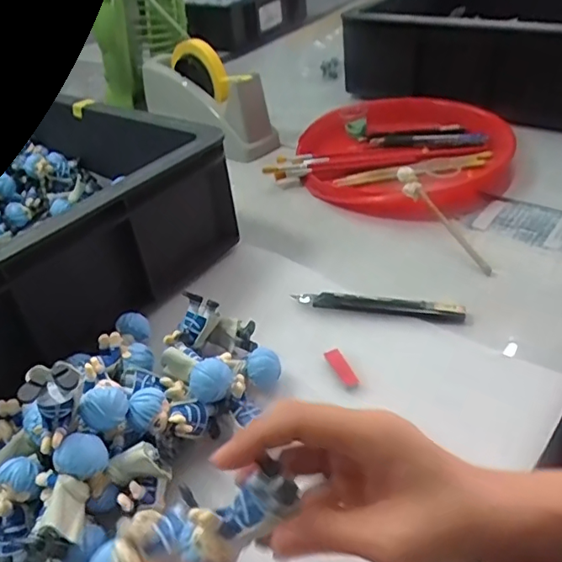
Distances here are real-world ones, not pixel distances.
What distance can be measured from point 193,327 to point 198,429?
0.278 feet

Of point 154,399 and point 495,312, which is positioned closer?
point 154,399

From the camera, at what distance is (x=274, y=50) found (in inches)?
40.29

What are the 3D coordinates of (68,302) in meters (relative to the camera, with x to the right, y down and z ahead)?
(-0.182, 0.018, 0.465)

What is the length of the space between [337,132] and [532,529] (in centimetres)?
60.5

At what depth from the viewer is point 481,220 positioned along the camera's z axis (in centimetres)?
55.2

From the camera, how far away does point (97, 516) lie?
0.314 metres

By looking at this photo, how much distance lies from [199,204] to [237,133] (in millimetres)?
218

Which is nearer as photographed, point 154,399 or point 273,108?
point 154,399

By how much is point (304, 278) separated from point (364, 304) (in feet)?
0.223

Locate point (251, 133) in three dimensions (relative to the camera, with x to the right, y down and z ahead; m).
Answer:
(-0.039, -0.194, 0.716)

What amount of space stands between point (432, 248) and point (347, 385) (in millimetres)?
185

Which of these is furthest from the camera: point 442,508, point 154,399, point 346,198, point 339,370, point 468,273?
point 346,198

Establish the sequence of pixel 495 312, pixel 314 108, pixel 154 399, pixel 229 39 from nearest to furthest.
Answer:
pixel 154 399 < pixel 495 312 < pixel 314 108 < pixel 229 39

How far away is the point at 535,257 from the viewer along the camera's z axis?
48.7 centimetres

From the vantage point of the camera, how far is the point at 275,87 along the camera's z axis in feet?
3.497

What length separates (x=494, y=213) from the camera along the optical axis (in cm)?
56.5

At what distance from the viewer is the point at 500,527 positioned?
0.226m

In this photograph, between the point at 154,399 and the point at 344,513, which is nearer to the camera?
the point at 344,513

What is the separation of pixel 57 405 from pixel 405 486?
0.187 meters

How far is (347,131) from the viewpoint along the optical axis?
0.737 meters

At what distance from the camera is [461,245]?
19.94 inches

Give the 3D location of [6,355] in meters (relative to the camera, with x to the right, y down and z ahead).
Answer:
(-0.199, 0.054, 0.394)
